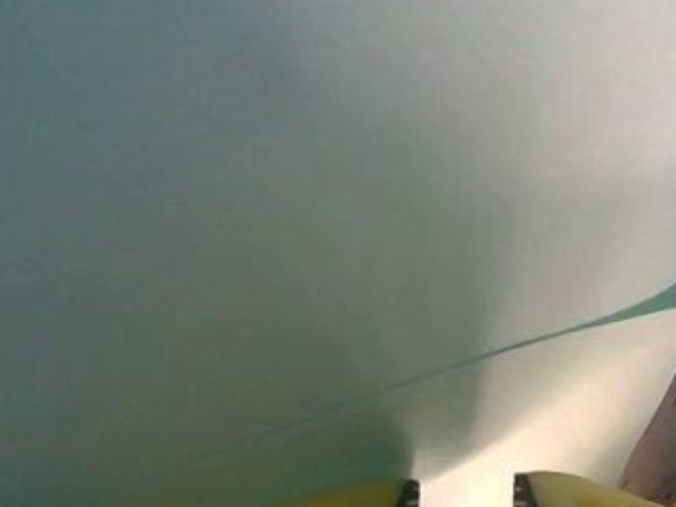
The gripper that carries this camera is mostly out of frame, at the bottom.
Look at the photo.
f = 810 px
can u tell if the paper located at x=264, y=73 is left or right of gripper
left
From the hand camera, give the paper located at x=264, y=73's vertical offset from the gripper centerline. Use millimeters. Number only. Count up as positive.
55
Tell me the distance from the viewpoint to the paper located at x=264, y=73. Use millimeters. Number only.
59
